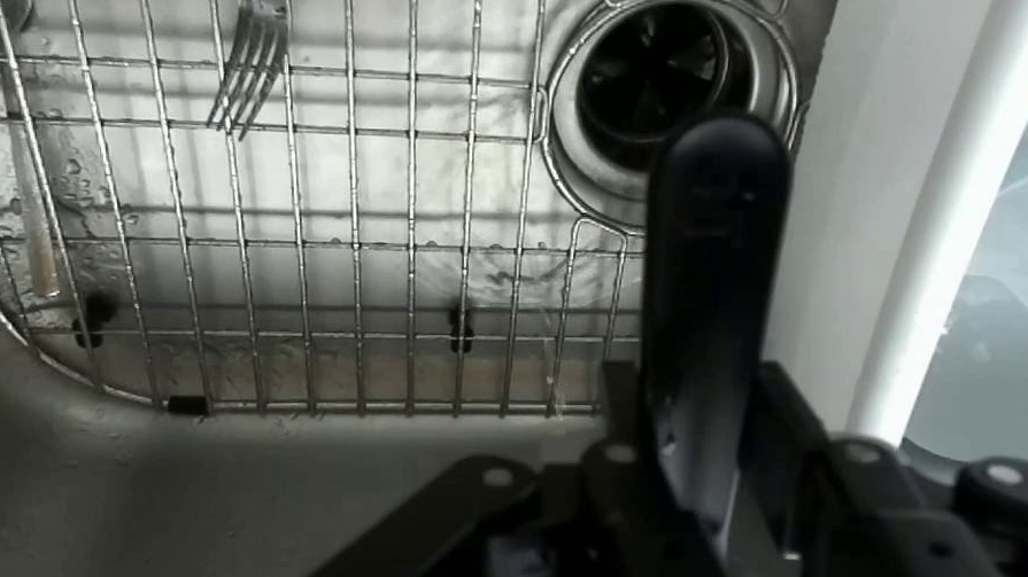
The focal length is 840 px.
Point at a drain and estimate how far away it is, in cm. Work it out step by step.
Pixel: (655, 69)
Edges: (544, 162), (772, 15)
Apparent size = √((772 − 544)² + (162 − 15)²) = 271 px
Actual size ≈ 12.3 cm
Distance from the camera = focal length × actual size ÷ apparent size = 840 × 12.3 ÷ 271 = 38.1 cm
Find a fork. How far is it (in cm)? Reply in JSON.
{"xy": [257, 34], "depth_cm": 35.8}
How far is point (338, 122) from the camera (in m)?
0.39
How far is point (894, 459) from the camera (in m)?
0.13
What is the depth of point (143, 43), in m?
0.36
